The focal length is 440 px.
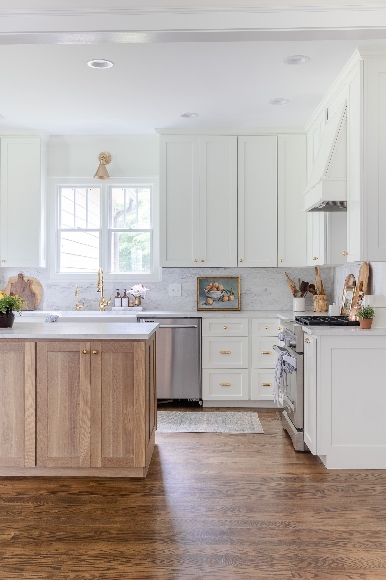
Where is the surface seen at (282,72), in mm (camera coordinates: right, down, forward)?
(679, -1644, 3369)

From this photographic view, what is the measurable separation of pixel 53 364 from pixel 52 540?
39.0 inches

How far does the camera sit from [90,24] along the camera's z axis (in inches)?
96.4

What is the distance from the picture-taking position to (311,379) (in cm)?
309

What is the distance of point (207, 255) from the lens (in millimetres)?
4691

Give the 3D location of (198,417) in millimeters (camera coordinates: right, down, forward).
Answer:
(51, 1183, 4137)

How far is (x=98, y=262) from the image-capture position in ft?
17.0

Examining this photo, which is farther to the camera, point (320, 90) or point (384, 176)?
point (320, 90)

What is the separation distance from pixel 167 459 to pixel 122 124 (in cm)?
331

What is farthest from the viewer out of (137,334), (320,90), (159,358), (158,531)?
(159,358)

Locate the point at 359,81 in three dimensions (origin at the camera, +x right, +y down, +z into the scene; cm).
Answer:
(112, -140, 298)

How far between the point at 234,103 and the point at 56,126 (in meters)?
1.96

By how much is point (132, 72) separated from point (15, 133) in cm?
203

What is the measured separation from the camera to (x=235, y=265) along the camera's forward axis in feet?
15.4

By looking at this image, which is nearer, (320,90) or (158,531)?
(158,531)

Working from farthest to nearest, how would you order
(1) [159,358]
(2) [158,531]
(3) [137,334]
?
1. (1) [159,358]
2. (3) [137,334]
3. (2) [158,531]

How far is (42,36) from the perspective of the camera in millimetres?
2529

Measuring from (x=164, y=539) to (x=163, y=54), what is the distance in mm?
2986

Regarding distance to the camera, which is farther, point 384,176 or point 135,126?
point 135,126

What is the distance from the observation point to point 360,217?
2.98 meters

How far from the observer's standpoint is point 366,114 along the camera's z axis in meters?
2.99

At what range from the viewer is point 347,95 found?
3.24m

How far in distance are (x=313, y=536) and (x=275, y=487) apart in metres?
0.55
